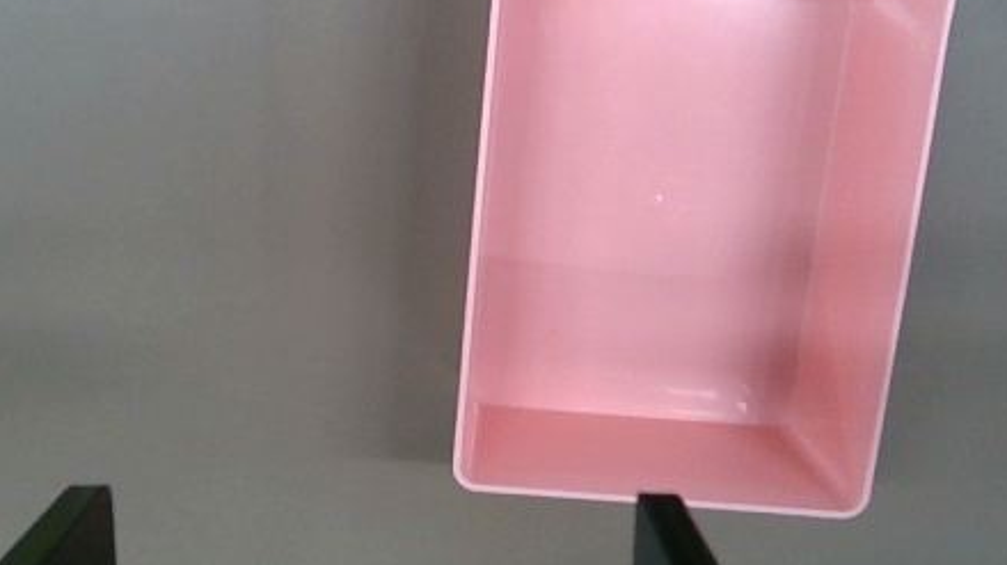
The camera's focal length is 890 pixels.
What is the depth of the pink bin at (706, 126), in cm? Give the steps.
Physical size ≈ 25.6 cm
Opposite edges: (477, 200), (911, 237)
Size in pixels = √((911 − 477)² + (237 − 200)²) = 436 px
Depth = focal length × physical size / size in pixels = 890 × 25.6 / 436 = 52.3 cm
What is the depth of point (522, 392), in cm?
60.9
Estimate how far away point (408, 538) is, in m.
0.626
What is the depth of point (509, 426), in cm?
58.2
